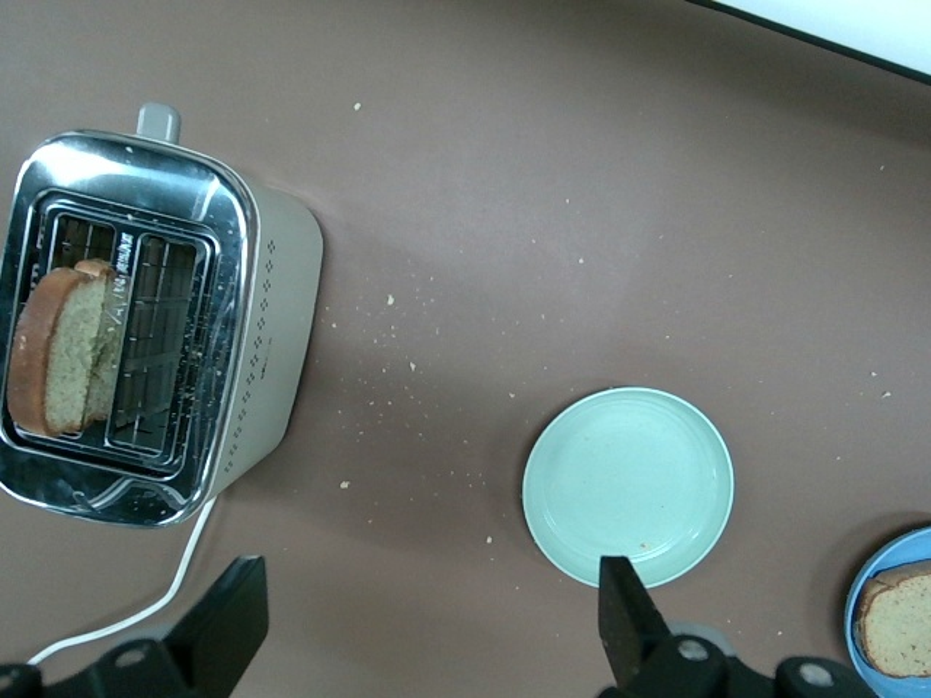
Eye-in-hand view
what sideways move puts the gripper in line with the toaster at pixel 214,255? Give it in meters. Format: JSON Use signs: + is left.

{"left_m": 0.148}

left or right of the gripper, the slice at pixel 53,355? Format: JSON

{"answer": "left"}

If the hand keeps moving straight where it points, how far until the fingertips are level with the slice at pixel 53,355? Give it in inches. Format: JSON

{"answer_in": 5.9}

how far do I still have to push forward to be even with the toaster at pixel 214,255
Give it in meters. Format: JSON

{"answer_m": 0.193}

